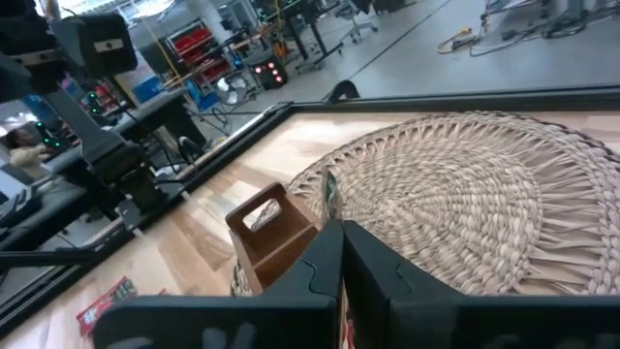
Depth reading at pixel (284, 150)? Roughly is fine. Around 59 centimeters.
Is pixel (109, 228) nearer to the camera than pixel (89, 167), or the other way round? Pixel (89, 167).
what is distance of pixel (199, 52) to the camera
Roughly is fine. Around 461 centimeters.
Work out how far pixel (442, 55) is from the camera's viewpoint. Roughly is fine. Around 295 centimeters.
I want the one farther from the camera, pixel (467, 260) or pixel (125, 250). Pixel (125, 250).
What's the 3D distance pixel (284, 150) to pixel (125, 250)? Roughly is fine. Around 33 centimeters.
